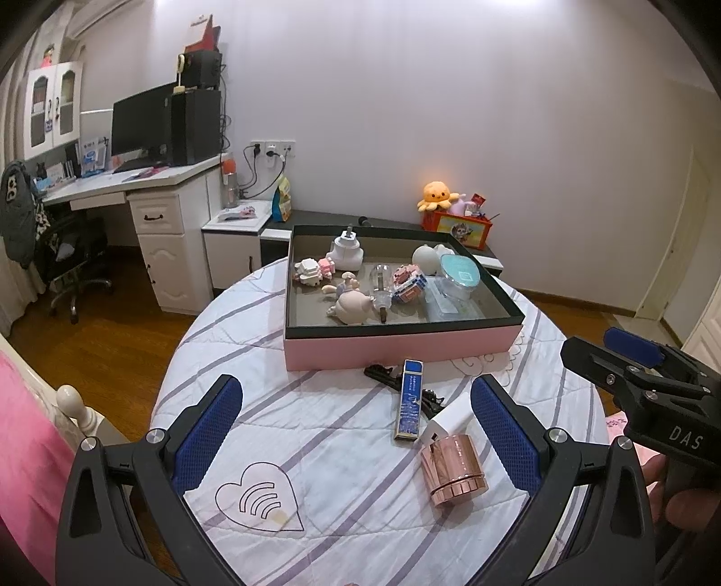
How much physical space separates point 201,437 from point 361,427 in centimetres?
18.3

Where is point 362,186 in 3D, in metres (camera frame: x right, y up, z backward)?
(0.045, 0.588, -1.405)

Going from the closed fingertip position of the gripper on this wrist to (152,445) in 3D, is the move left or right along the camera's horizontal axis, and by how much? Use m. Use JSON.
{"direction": "left", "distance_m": 0.059}

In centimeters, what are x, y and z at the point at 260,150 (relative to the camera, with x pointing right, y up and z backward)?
(-49.6, 77.6, -127.1)

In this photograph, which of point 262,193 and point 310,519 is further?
point 262,193

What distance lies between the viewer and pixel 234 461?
18.3 centimetres

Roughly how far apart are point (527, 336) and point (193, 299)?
1.362 m

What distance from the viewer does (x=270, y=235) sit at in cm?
120.4

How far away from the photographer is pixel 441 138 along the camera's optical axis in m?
1.227

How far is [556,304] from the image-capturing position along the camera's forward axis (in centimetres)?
179.7

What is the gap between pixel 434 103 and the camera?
3.656 feet

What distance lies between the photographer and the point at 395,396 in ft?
0.859

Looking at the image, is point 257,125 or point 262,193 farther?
point 262,193

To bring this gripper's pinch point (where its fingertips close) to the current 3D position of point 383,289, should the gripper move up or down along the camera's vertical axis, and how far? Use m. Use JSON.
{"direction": "up", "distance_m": 0.044}

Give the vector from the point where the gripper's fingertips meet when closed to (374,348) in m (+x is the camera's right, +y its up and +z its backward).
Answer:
(0.021, -0.016, -0.141)

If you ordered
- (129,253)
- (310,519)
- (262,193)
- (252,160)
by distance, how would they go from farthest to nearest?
(129,253) > (262,193) > (252,160) > (310,519)

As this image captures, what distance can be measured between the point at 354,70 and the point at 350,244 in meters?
1.209

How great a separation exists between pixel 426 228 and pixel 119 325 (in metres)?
1.771

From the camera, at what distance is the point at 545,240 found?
4.977ft

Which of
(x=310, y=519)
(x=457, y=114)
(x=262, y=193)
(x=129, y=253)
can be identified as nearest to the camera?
(x=310, y=519)

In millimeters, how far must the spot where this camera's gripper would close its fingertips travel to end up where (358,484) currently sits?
127

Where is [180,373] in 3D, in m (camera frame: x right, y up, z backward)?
(-0.181, -0.080, -0.242)

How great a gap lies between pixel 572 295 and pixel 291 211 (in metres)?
2.214

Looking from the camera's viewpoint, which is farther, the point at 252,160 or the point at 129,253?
the point at 129,253

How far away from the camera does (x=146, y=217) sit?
0.929m

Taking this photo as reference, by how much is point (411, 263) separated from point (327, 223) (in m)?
0.979

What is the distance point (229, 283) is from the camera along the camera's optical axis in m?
1.339
